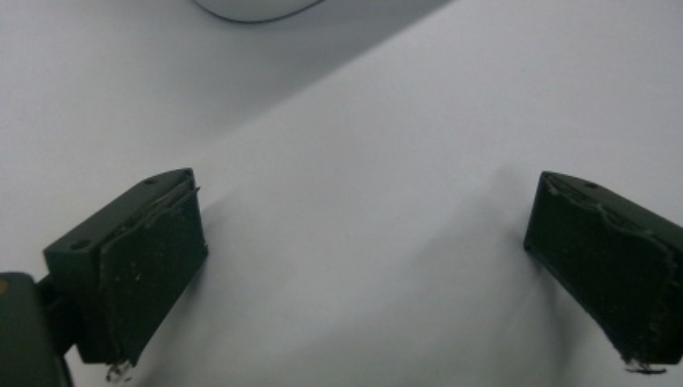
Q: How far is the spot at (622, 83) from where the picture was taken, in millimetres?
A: 123 millimetres.
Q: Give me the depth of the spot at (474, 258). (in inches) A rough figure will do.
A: 4 inches.
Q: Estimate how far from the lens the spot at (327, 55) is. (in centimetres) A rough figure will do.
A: 12 centimetres.
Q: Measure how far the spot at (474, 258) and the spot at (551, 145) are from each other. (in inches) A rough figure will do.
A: 2 inches.
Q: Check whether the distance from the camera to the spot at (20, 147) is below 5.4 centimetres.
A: No.
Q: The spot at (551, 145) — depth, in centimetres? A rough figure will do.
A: 11 centimetres.
